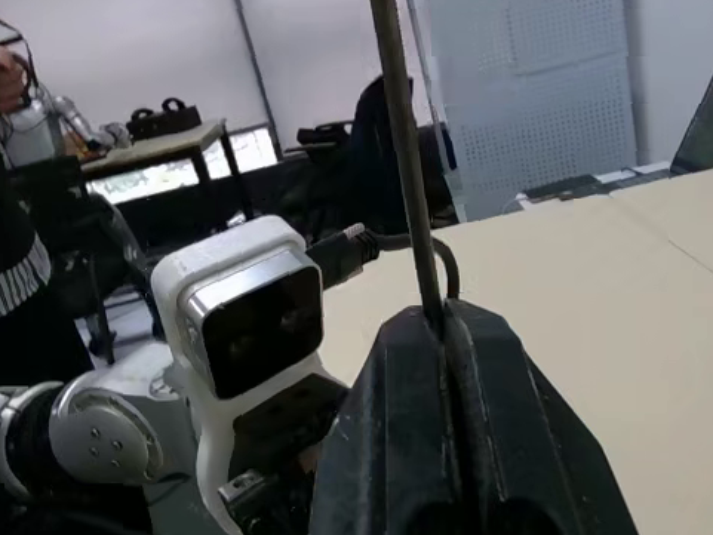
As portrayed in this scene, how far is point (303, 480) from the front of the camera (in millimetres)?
170

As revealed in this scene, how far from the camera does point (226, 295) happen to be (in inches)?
6.20

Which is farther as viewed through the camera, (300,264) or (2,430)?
(2,430)

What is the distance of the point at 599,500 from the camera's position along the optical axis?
0.197ft

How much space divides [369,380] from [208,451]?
4.96 inches

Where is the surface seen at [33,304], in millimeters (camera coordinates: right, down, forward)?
(-452, 52, 825)

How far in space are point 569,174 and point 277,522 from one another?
1413 millimetres

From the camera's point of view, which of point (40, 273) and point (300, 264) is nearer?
point (300, 264)

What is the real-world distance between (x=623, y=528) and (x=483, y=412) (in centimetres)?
1.8

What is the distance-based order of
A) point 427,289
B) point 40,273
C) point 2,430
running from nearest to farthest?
point 427,289 → point 2,430 → point 40,273

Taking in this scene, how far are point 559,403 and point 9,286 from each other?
2.873 feet

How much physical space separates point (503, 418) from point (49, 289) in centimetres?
91.4

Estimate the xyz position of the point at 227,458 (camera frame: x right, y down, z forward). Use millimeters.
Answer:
(-40, 59, 181)

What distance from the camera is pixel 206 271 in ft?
0.538

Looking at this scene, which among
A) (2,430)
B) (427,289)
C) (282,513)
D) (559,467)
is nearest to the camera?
(559,467)

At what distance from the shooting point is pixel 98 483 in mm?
273

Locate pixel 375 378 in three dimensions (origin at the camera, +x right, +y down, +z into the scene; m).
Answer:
(0.002, 0.014, 0.074)

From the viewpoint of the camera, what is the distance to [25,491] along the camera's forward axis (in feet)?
0.935

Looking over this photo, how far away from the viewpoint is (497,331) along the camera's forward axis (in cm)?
7.9

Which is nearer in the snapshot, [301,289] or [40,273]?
[301,289]

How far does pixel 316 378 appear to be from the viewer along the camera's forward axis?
0.195 metres

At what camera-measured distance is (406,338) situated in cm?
7.9
